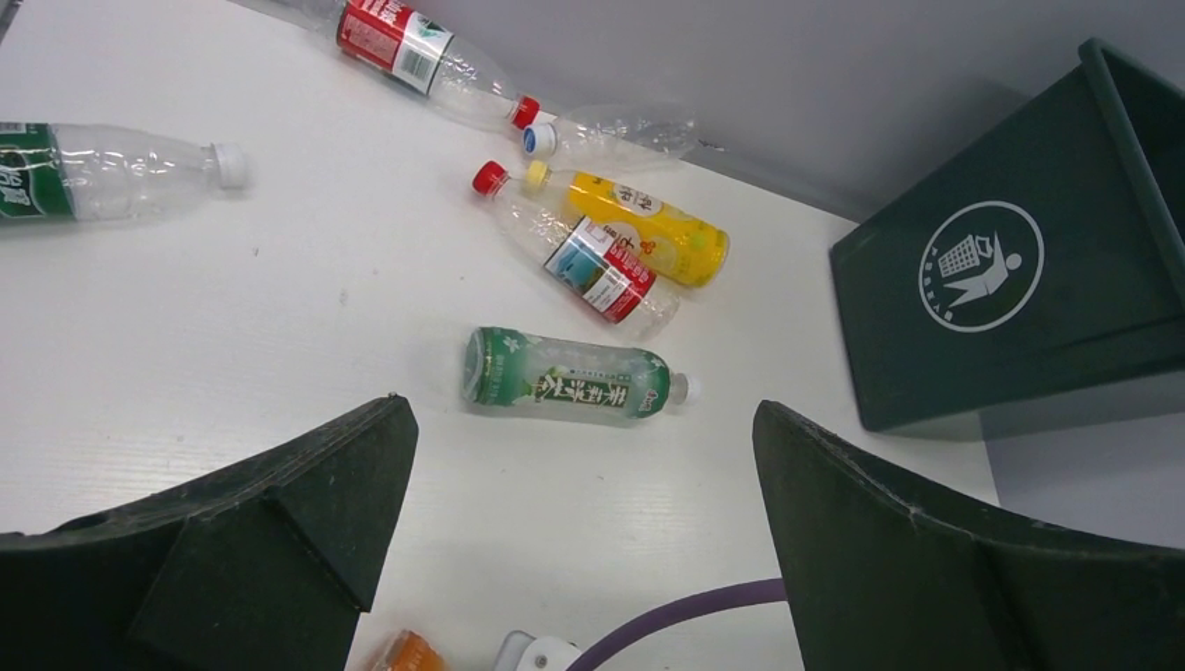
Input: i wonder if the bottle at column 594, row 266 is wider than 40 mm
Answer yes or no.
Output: Yes
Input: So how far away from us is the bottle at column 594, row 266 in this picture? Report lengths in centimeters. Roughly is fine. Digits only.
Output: 56
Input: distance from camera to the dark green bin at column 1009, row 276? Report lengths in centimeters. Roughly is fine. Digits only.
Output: 57
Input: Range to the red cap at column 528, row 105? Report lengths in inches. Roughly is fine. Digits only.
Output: 24
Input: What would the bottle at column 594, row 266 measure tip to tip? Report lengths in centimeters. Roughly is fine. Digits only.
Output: 22
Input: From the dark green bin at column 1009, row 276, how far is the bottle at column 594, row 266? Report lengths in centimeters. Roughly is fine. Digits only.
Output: 40
